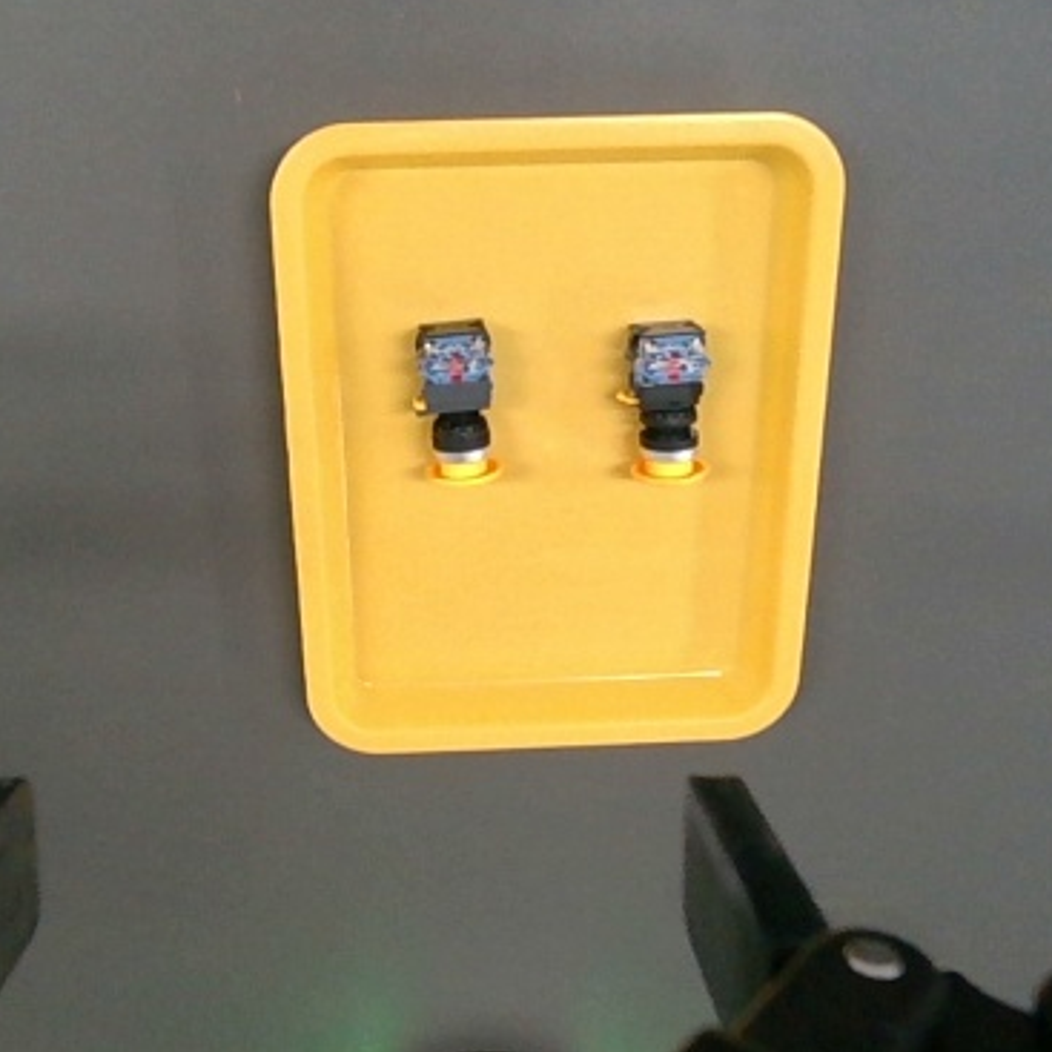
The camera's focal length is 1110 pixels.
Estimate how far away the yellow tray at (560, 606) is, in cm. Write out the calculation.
Actual size ≈ 26.3 cm
Edge pixels: (287, 439), (820, 425)
Size in pixels = √((820 - 287)² + (439 - 425)²) = 533 px
Depth = focal length × actual size / size in pixels = 1110 × 26.3 / 533 = 54.8 cm
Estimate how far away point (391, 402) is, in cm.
56.9
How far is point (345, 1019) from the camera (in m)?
0.704
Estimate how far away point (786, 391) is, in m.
0.551
